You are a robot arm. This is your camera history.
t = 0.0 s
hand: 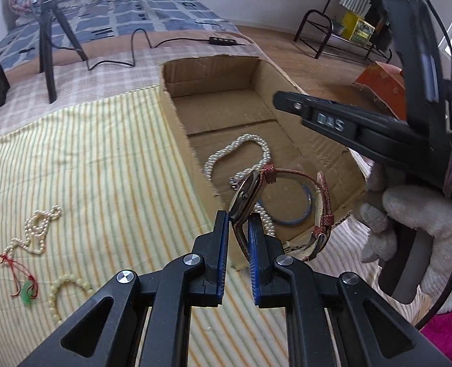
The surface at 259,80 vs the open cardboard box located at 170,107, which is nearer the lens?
Depth-wise, of the surface at 259,80 and the open cardboard box located at 170,107, the nearer is the open cardboard box located at 170,107.
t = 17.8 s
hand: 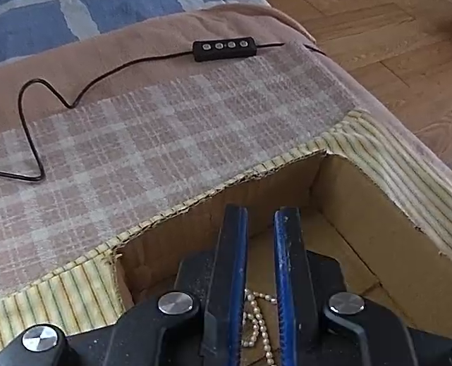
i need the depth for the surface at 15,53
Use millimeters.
From where the picture was taken, the surface at 15,53 is about 452 mm away.
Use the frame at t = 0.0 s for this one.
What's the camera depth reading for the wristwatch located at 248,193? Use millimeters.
Relative to the camera, the wristwatch located at 248,193 sits at a depth of 116 mm.
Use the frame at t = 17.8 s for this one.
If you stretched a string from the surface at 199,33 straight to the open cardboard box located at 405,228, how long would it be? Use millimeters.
The Euclidean distance from the surface at 199,33 to the open cardboard box located at 405,228 measures 326 mm.
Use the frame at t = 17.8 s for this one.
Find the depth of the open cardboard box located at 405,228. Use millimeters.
The open cardboard box located at 405,228 has a depth from the camera of 261 mm.
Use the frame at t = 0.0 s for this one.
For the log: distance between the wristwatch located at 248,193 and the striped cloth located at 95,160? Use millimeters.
The straight-line distance between the wristwatch located at 248,193 and the striped cloth located at 95,160 is 192 mm.
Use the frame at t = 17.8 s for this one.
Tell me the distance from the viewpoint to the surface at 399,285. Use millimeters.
Seen from the camera, the surface at 399,285 lies at a depth of 278 mm.
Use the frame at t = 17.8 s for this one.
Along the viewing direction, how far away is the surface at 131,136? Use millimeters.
The depth of the surface at 131,136 is 372 mm.
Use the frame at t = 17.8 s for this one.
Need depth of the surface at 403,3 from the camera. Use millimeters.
The surface at 403,3 appears at a camera distance of 1230 mm.
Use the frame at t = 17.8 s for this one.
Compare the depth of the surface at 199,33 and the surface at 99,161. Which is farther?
Looking at the surface at 199,33 and the surface at 99,161, the one further back is the surface at 199,33.
